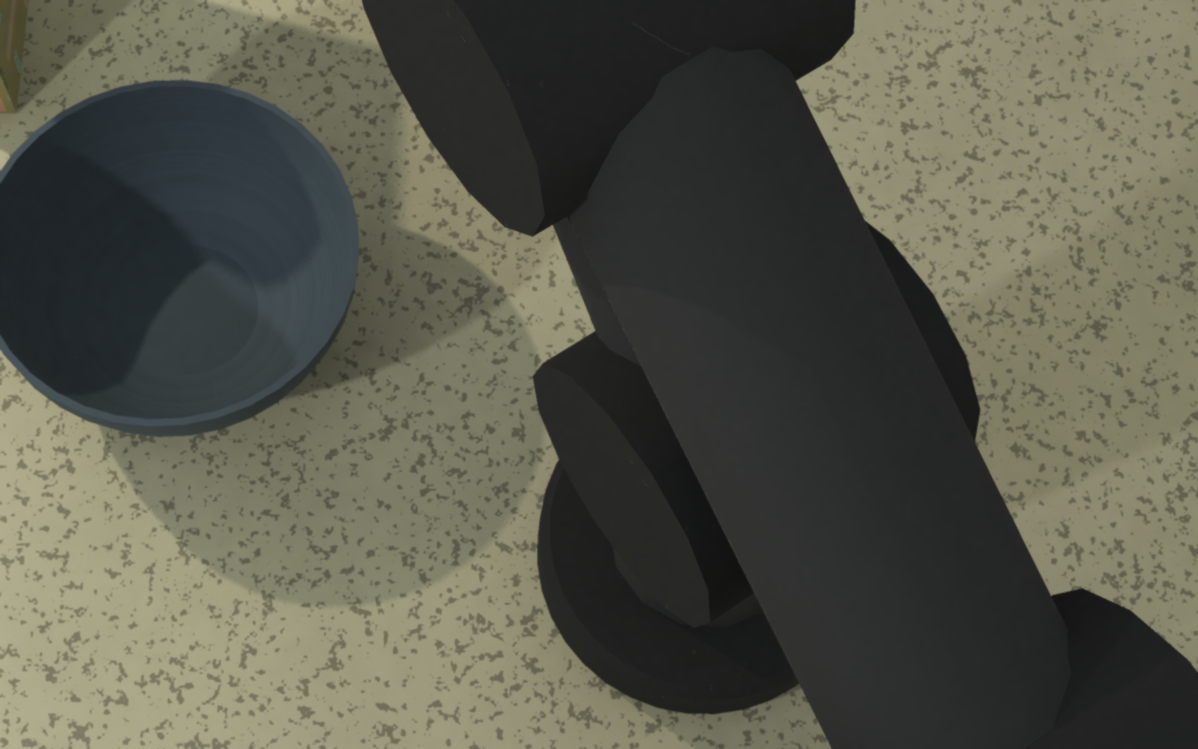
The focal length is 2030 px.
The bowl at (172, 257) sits 0.897 m from the camera.
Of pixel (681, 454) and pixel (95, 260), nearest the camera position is pixel (681, 454).
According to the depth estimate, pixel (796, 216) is 0.582 m from the camera.
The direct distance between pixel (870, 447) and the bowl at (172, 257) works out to 0.420 m.
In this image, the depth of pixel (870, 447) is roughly 0.580 m.
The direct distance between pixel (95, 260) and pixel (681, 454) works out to 0.358 m.
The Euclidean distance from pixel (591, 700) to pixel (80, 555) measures 0.222 m.
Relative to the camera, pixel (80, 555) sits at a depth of 0.848 m.
